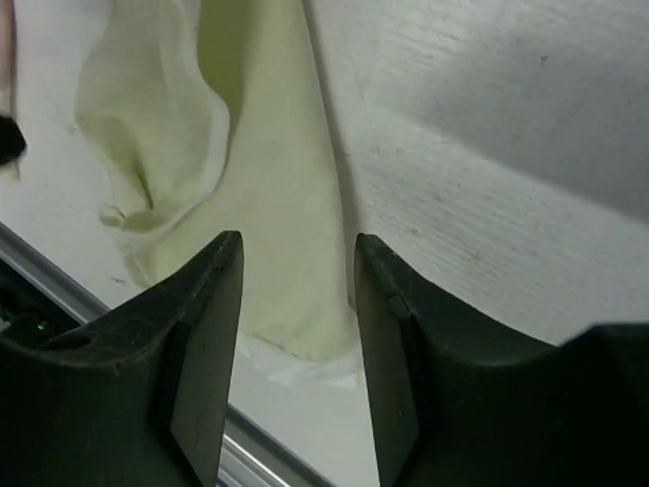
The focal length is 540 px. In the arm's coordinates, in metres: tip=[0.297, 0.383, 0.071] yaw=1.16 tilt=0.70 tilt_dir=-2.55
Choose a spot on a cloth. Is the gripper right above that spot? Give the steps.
Cloth: at (224, 150)
Going straight down, the gripper lands at: (389, 150)
Offset right in the image ≈ -0.074 m
Offset up in the image ≈ -0.020 m
Image right, in the arm's axes = (cos(yaw), sin(yaw)) = (cos(1.16), sin(1.16)) = (0.399, 0.917)
Image up, in the arm's axes = (-sin(yaw), cos(yaw)) = (-0.917, 0.399)
Move = offset right × image right + offset up × image up = -0.074 × (0.399, 0.917) + (-0.020) × (-0.917, 0.399) = (-0.011, -0.076) m
New position = tip + move = (0.297, 0.383) + (-0.011, -0.076) = (0.286, 0.307) m
Distance to move = √((-0.011)² + (-0.076)²) = 0.077 m
Lined up (within 0.02 m)? 0.077 ≥ 0.02, so no
